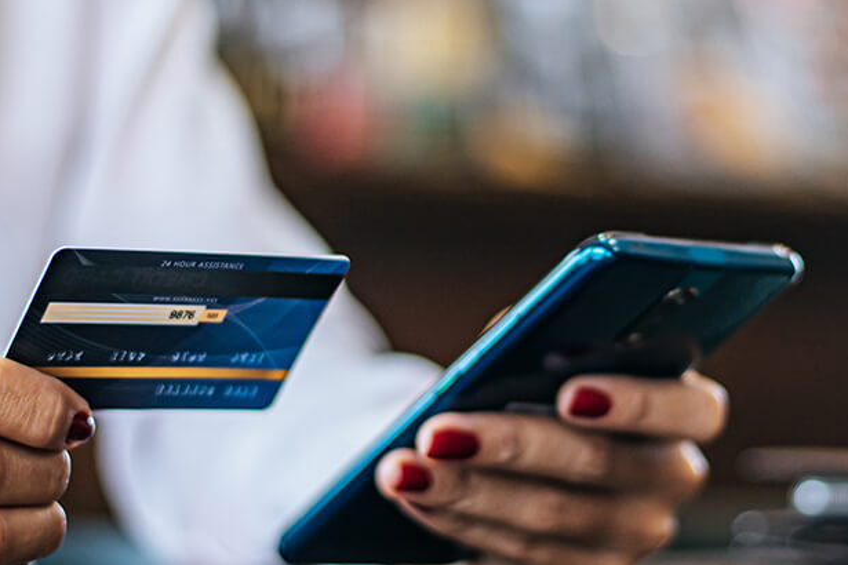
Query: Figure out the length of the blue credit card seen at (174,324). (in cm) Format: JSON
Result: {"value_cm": 8.1}
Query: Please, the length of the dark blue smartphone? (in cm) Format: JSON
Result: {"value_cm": 17.3}
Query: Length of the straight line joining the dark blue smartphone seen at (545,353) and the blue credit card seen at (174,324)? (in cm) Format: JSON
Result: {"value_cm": 12.0}
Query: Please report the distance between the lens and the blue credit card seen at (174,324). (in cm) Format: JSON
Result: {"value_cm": 65.3}
